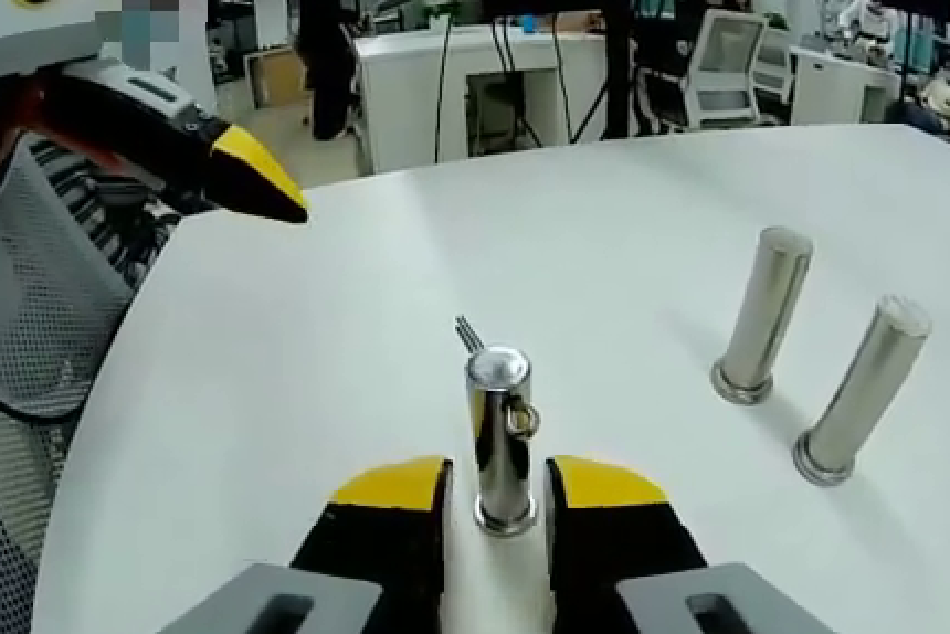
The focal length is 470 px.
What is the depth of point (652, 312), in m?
0.20
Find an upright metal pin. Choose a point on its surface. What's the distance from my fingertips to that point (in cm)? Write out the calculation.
Where the fingertips would meet: at (487, 467), depth ≈ 12.5 cm
Upright metal pin: at (502, 423), depth ≈ 9.1 cm
Ahead = object depth - fingertip depth = 9.1 - 12.5 = -3.4 cm
Right of the fingertips ≈ 0.2 cm
Down from the fingertips ≈ -2.7 cm
Straight-line distance = √(ahead² + right² + down²) = √((-3.4)² + 0.2² + (-2.7)²) = 4.3 cm
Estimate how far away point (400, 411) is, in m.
0.16
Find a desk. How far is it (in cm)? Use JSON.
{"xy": [621, 235], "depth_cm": 27.1}
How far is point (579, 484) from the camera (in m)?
0.09
